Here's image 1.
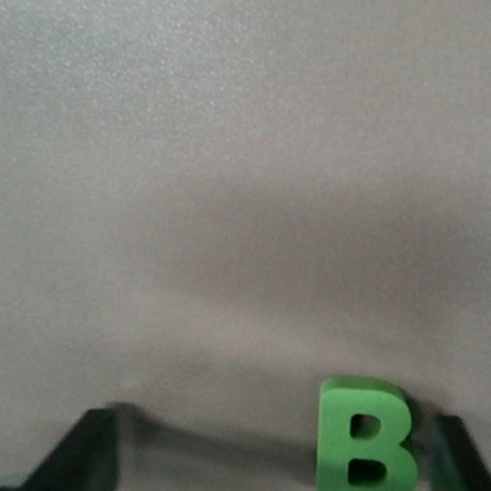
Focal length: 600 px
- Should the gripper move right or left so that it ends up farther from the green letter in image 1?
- Left.
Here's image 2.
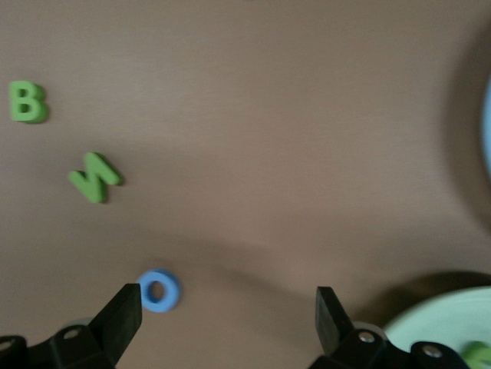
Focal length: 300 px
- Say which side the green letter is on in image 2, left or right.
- Left.
